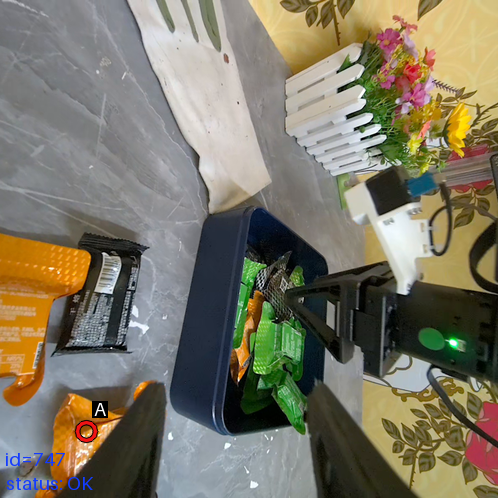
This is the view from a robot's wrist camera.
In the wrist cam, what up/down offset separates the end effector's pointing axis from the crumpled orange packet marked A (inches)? 3.6 down
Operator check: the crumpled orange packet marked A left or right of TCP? left
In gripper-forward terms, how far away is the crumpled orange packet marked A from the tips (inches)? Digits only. 1.7
